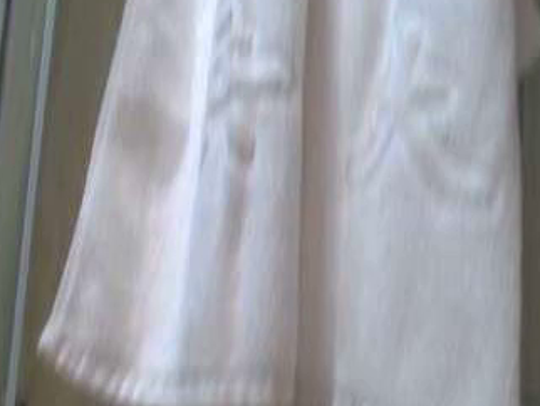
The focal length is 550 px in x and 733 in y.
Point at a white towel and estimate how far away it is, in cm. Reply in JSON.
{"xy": [294, 145], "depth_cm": 34.1}
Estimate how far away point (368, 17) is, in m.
0.36
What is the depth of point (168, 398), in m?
0.35
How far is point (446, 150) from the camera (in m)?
0.33
